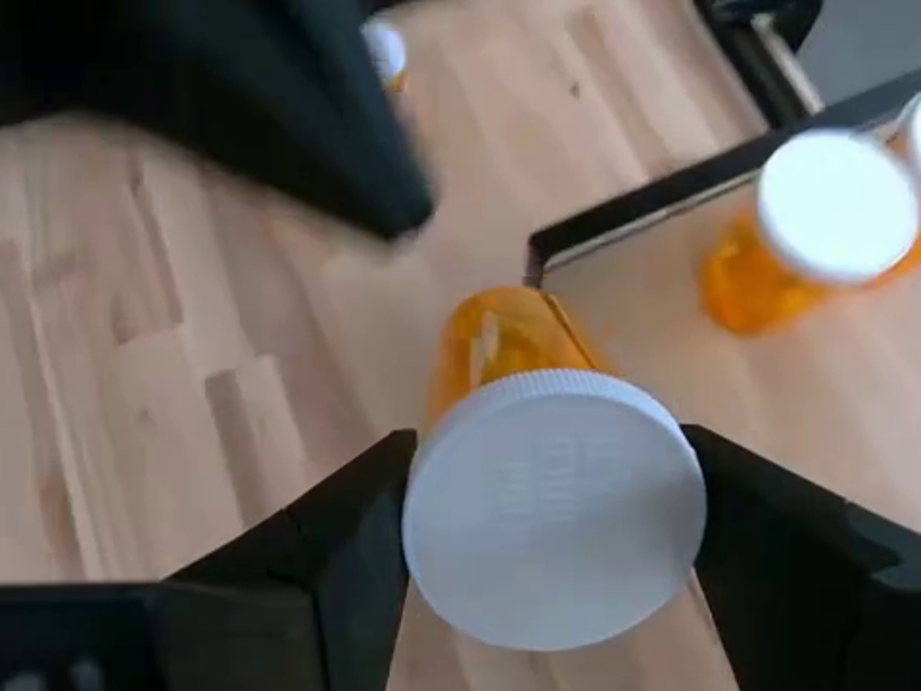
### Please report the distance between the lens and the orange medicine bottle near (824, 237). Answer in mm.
163 millimetres.

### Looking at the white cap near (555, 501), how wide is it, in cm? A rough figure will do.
4 centimetres.

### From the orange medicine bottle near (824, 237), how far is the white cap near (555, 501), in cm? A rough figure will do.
12 centimetres.

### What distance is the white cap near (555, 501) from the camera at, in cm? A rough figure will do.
9 centimetres.

